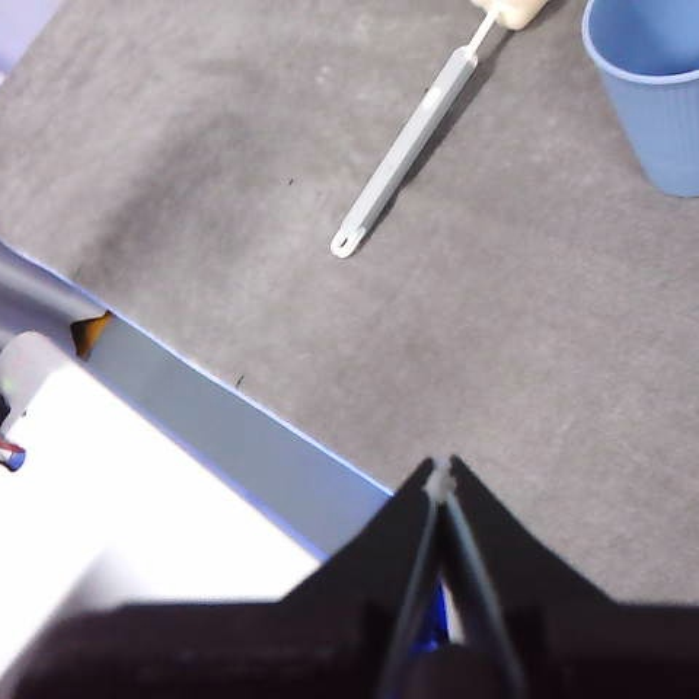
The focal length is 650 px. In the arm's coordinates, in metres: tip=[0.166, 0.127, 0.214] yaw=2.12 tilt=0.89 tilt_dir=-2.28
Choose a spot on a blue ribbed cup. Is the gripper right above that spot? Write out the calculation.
Blue ribbed cup: at (688, 79)
Where the gripper would land: (597, 591)
Offset right in the picture ≈ 0.071 m
Offset up in the picture ≈ 0.181 m
Picture right, in the arm's axes = (cos(yaw), sin(yaw)) = (cos(2.12), sin(2.12)) = (-0.522, 0.853)
Picture up, in the arm's axes = (-sin(yaw), cos(yaw)) = (-0.853, -0.522)
Move = offset right · picture right + offset up · picture up = 0.071 · (-0.522, 0.853) + 0.181 · (-0.853, -0.522) = (-0.191, -0.034) m
New position = tip + move = (0.166, 0.127) + (-0.191, -0.034) = (-0.025, 0.093) m
Length of the move = √((-0.191)² + (-0.034)²) = 0.194 m
Lined up (within 0.02 m)? 0.194 ≥ 0.02, so no
